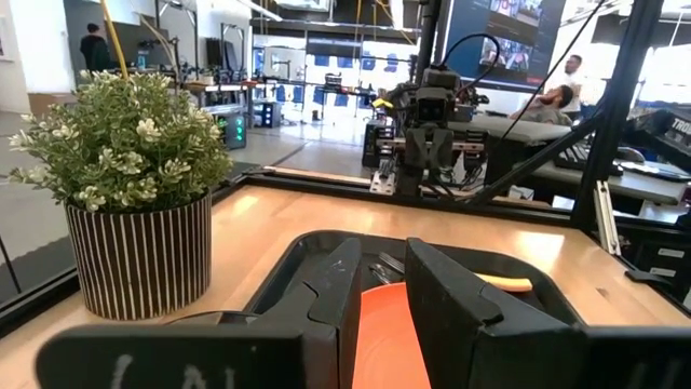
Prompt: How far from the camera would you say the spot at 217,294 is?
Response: 0.402 metres

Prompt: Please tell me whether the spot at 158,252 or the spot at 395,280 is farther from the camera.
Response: the spot at 395,280

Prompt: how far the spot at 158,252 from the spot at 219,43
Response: 5.050 metres

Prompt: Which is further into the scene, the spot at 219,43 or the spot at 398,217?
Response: the spot at 219,43

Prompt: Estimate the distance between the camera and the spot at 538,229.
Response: 0.691 metres

